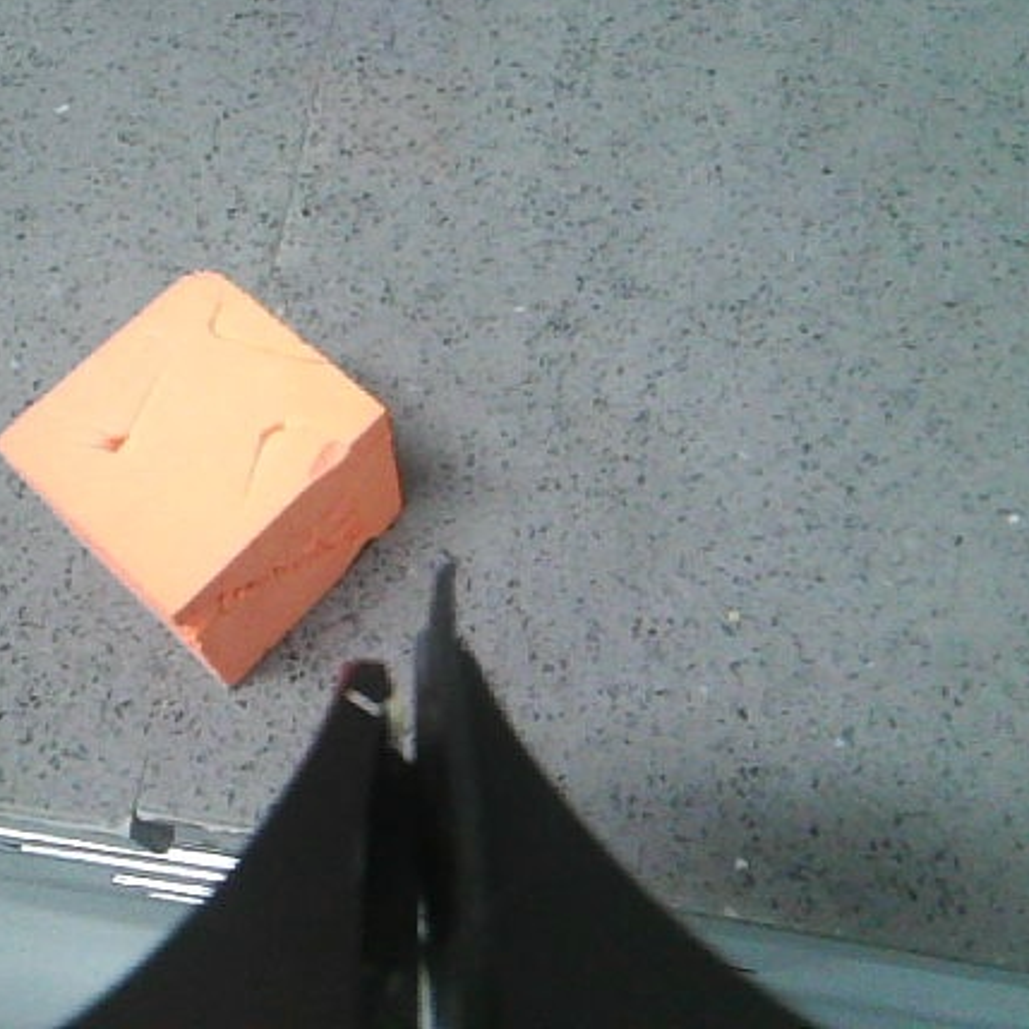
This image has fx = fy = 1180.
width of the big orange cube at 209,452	3.1 inches
